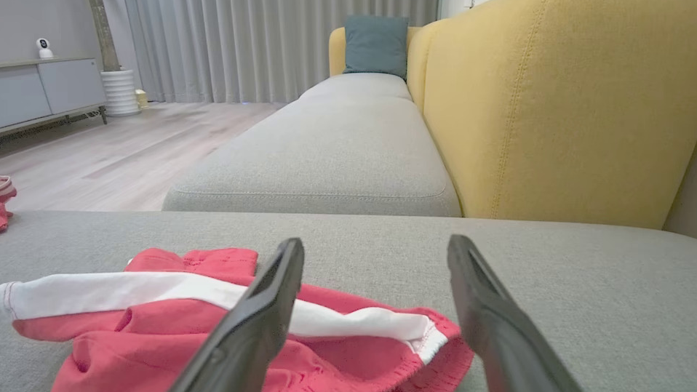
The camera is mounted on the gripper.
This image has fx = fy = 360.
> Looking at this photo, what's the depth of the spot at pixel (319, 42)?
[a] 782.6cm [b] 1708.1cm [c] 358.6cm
[c] 358.6cm
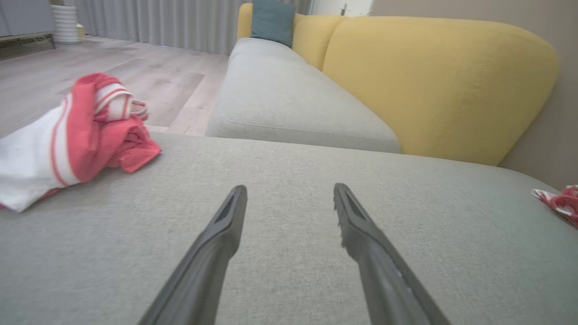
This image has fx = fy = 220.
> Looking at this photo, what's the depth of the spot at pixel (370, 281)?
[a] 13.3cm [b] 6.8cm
[b] 6.8cm
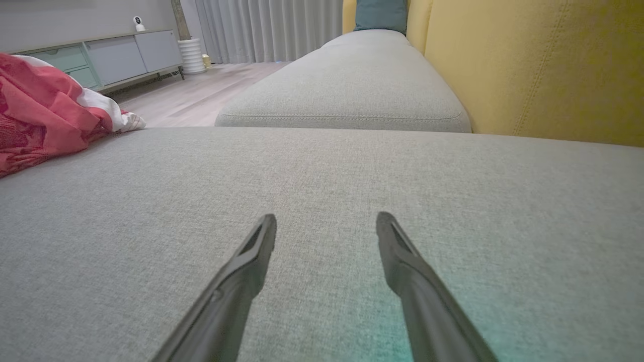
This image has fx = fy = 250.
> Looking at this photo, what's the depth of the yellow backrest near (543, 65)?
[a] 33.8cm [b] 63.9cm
[a] 33.8cm
